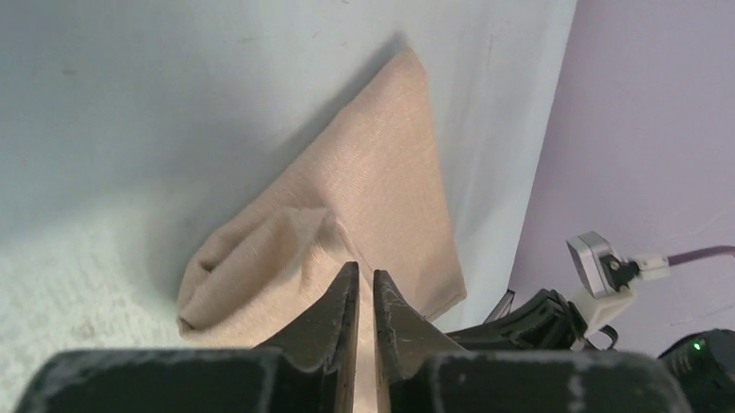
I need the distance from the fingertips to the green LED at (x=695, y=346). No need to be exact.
26 centimeters

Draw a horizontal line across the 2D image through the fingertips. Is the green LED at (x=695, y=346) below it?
yes

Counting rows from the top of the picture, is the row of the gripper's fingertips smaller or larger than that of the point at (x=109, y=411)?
smaller

